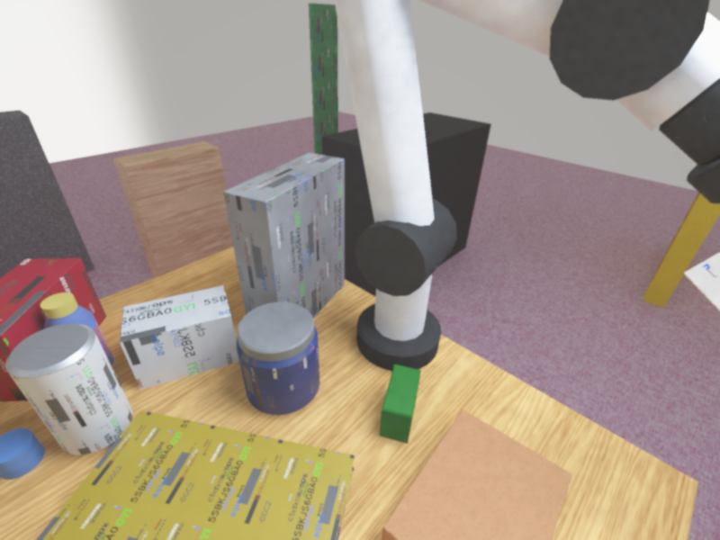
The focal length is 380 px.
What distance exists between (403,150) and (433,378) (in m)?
0.278

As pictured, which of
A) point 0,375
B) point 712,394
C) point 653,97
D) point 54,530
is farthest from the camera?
point 712,394

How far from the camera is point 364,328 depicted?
0.493m

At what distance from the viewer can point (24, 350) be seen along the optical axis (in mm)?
331

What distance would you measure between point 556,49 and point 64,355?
0.462 metres

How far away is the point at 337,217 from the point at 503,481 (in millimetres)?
373

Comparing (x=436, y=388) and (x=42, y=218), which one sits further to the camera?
(x=42, y=218)

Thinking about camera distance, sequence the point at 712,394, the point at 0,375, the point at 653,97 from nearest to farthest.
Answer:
1. the point at 653,97
2. the point at 0,375
3. the point at 712,394

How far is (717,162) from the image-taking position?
0.252 metres

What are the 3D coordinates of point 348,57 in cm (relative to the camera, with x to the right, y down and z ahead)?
(-1.0, -19.3, 34.2)

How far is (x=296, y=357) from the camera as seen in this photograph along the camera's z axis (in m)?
0.383

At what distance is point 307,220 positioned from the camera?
0.470 metres

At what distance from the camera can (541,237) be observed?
2.683 metres

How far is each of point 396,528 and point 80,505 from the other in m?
0.266

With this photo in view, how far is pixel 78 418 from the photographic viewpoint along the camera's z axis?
34.9cm

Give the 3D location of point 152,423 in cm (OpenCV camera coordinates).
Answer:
(-21.2, 15.7, 38.5)

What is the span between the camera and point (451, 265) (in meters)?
2.341

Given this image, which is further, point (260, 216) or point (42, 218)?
point (42, 218)

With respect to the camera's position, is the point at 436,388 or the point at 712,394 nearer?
the point at 436,388

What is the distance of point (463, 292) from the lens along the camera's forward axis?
2100 mm

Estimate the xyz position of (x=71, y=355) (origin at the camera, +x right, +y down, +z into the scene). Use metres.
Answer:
(-0.251, 0.074, 0.328)

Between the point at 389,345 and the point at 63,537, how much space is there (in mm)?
342

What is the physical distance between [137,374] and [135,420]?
63 mm
